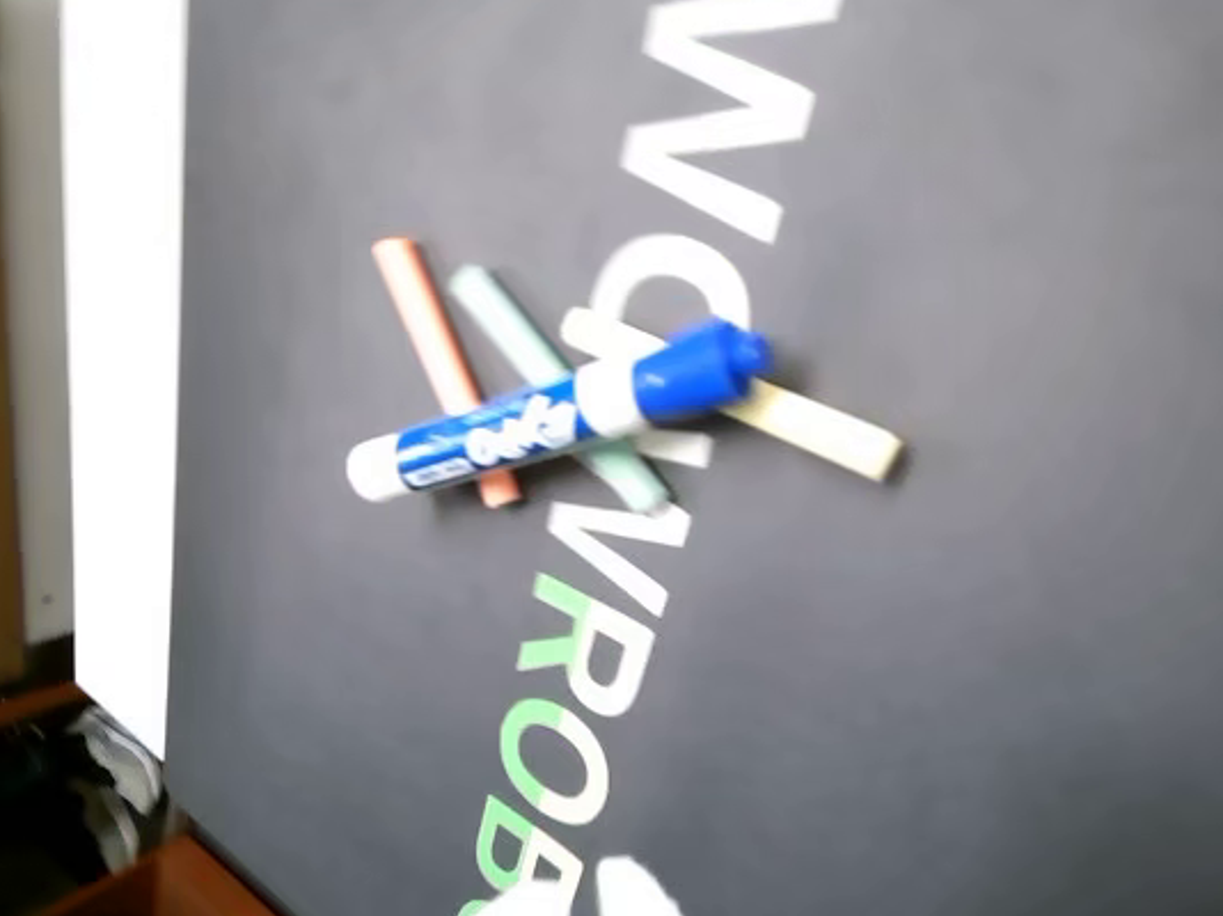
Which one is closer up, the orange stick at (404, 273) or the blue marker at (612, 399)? The blue marker
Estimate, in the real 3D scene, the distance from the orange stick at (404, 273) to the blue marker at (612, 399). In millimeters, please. About 85 millimeters
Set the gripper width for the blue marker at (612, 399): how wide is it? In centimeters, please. About 1.6 centimeters
